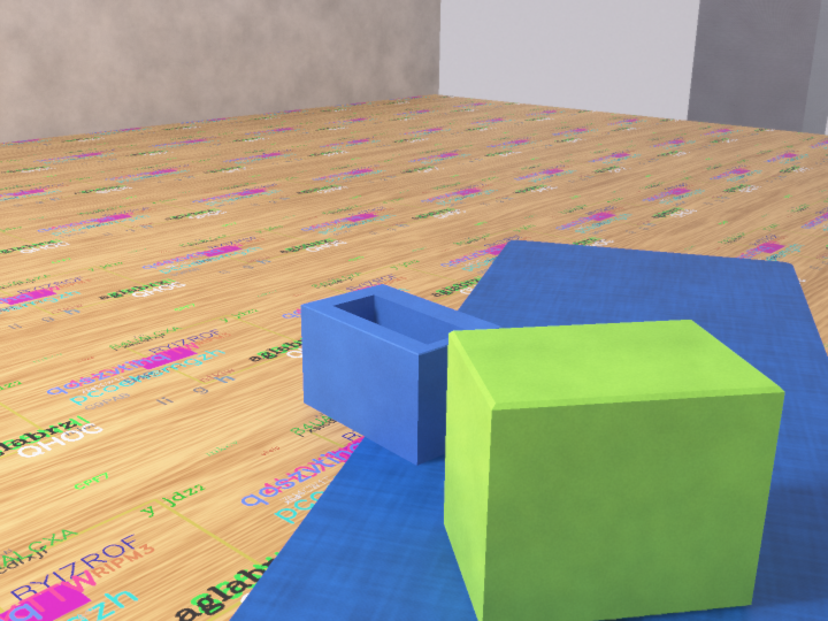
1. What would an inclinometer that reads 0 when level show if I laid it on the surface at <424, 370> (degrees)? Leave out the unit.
90
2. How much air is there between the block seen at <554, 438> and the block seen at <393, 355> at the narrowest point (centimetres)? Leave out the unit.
4.7
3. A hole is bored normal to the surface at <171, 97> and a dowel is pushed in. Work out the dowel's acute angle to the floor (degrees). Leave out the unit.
0
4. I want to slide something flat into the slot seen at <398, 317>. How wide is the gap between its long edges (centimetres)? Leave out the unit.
2.5
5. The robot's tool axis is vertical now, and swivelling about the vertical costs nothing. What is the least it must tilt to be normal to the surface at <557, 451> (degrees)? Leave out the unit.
90
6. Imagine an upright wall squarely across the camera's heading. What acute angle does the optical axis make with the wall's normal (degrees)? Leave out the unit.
19
